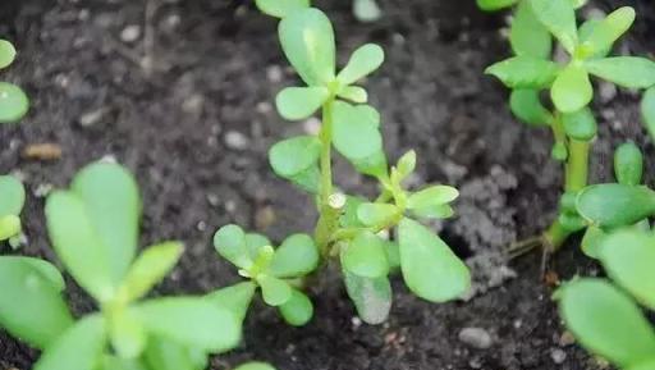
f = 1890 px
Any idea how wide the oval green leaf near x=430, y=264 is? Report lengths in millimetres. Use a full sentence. The physical width of the oval green leaf near x=430, y=264 comes out to 11 millimeters.
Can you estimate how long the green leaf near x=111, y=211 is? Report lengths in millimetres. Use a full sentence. A ruler laid along the green leaf near x=111, y=211 would read about 21 millimeters.
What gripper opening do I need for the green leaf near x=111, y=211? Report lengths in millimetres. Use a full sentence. The estimated width of the green leaf near x=111, y=211 is 9 millimeters.
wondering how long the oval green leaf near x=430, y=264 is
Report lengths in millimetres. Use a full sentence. The longest visible dimension of the oval green leaf near x=430, y=264 is 19 millimeters.
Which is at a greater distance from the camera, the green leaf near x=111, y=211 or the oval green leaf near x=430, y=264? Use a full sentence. Between the green leaf near x=111, y=211 and the oval green leaf near x=430, y=264, the one lying at greater depth is the oval green leaf.
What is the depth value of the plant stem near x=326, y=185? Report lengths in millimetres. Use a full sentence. Relative to the camera, the plant stem near x=326, y=185 sits at a depth of 395 millimeters.
